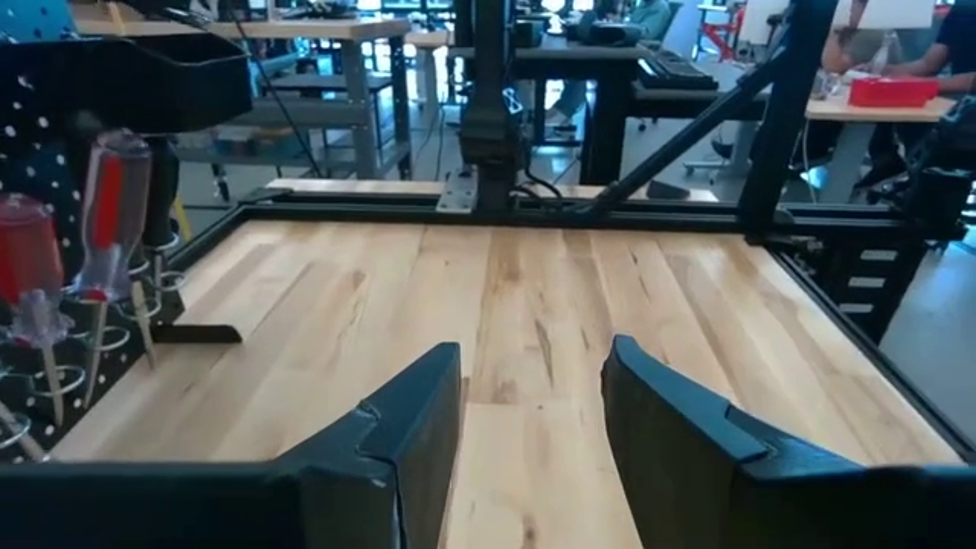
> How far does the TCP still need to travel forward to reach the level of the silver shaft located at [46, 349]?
approx. 15.6 centimeters
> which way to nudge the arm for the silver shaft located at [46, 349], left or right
left
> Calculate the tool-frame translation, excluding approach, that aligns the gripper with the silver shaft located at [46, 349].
27.0 centimeters to the left, 8.0 centimeters down
